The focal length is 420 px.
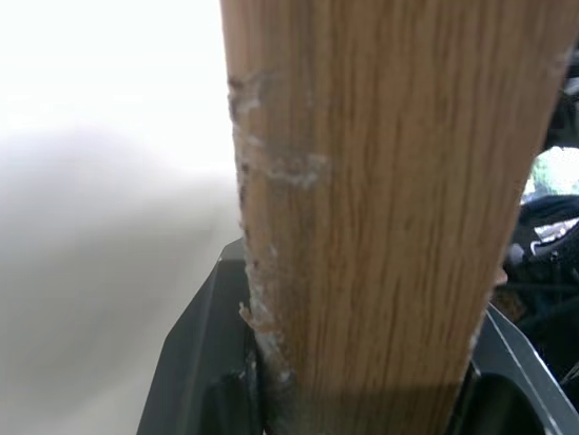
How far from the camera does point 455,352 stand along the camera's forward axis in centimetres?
5.8

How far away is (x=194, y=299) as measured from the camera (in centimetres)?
6.9

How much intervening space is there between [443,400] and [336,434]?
0.017m

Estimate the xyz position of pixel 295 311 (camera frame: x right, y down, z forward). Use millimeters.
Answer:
(1, 13, 56)

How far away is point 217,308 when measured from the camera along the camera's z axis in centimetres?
6.6

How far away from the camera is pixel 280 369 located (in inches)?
2.40

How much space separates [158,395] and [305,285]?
2.6 centimetres

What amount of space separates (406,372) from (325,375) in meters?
0.011

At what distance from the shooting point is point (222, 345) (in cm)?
6.0

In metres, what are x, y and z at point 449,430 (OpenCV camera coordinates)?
(0.024, 0.032, 0.063)

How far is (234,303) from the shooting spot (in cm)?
6.7

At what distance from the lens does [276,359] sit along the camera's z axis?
0.198ft

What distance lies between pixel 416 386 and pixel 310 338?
1.7 cm

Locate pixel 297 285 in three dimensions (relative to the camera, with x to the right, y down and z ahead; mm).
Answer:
(1, 9, 55)

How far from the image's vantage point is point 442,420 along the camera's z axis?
63 millimetres

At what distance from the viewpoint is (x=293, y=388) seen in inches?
2.42
